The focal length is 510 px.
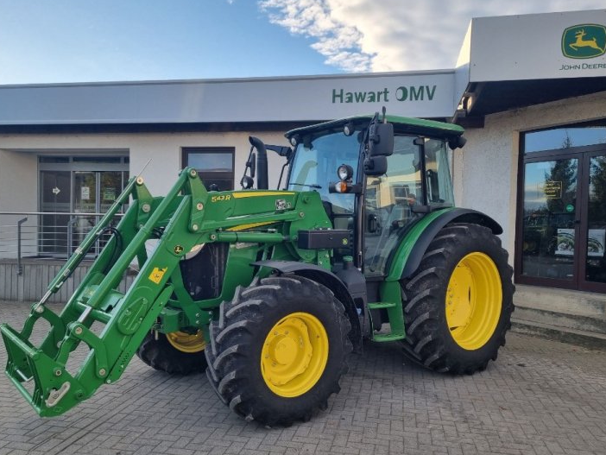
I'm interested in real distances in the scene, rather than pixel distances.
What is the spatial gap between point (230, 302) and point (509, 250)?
6341 millimetres

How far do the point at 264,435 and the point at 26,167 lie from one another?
34.7ft

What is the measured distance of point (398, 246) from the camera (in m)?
5.04

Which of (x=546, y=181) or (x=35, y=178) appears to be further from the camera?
(x=35, y=178)

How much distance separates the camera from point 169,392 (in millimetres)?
4537

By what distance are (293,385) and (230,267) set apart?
1077mm

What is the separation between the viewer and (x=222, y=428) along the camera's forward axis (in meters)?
3.74

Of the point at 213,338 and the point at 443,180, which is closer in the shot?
the point at 213,338

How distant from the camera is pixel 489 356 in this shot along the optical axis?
5237mm

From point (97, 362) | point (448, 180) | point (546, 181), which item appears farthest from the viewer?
point (546, 181)

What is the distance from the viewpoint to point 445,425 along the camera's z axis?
3.89 metres

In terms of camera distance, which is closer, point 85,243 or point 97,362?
point 97,362

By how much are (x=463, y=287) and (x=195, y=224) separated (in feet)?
10.2

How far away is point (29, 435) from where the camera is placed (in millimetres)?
3572

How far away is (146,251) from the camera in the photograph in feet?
13.7

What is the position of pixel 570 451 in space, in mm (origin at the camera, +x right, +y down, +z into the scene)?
(1807, 1519, 3477)

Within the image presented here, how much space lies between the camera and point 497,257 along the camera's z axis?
213 inches

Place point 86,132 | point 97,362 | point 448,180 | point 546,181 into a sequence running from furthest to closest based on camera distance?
point 86,132 > point 546,181 > point 448,180 > point 97,362

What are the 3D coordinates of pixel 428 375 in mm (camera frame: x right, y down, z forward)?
(1261, 1484, 5146)

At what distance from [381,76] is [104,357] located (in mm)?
7326

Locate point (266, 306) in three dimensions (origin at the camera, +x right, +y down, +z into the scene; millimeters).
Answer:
(-260, 562, 3608)

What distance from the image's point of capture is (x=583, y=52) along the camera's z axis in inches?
248

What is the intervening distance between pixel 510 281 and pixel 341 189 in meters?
2.32
